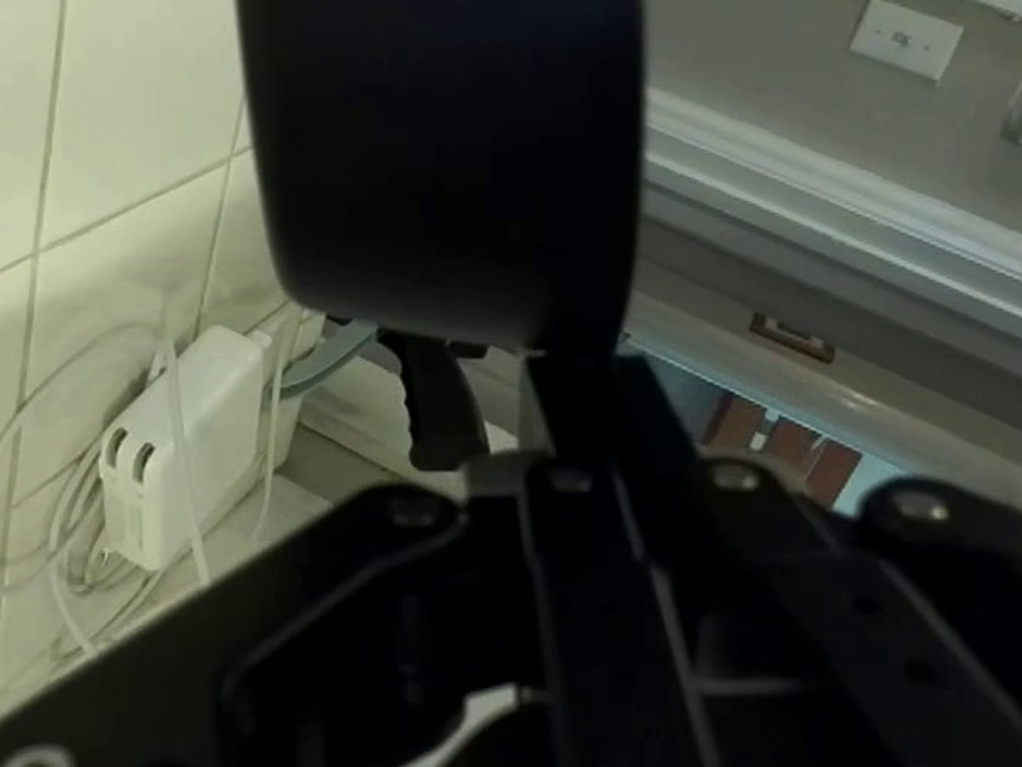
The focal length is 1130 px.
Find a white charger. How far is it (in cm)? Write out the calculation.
Location: (221, 364)
Edge pixels: (104, 530), (268, 370)
Span in the image = sqrt((268 - 104)**2 + (530 - 370)**2) = 229 px
Physical span ~ 10.0 cm
Distance = focal length * physical span / span in the image = 1130 * 10.0 / 229 = 49.3 cm
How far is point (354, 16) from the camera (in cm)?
11.8
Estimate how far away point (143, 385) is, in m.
0.50
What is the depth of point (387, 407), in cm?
73.2
